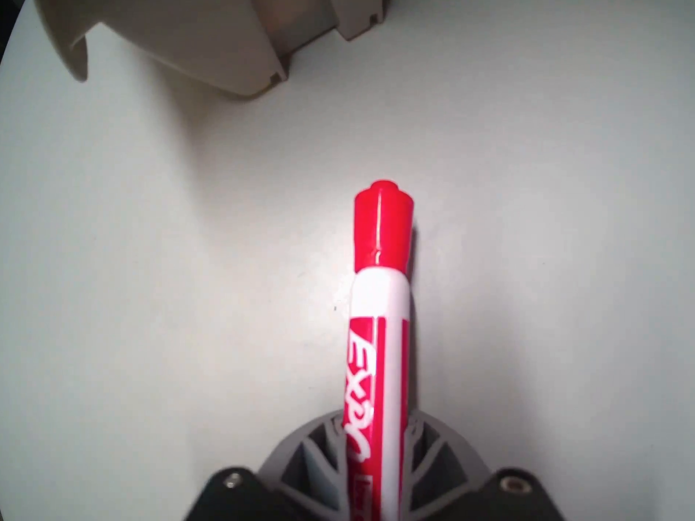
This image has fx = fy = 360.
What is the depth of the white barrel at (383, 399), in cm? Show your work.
Physical span ~ 1.8 cm
Edge pixels: (344, 397), (409, 401)
Span in the image = sqrt((409 - 344)**2 + (401 - 397)**2) = 65 px
Depth = focal length * physical span / span in the image = 360 * 1.8 / 65 = 10.0 cm
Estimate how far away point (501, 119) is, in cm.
11.8
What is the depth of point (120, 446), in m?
0.127
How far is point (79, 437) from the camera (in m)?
0.130
